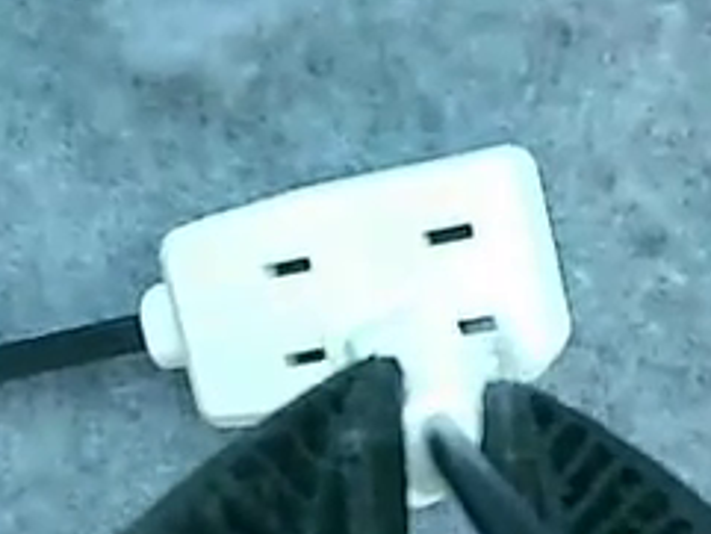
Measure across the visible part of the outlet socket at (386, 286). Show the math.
True size ≈ 5.8 cm
Endpoints: (146, 331), (558, 254)
Size in pixels = √((558 - 146)² + (331 - 254)²) = 419 px
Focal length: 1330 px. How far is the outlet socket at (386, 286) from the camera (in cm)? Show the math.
Distance = focal length · true size / size in pixels = 1330 · 5.8 / 419 = 18.4 cm
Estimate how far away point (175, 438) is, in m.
0.19
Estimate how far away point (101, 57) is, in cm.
18.9
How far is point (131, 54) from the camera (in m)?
0.19
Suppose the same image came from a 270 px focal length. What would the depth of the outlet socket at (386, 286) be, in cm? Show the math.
Distance = focal length · true size / size in pixels = 270 · 5.8 / 419 = 3.7 cm
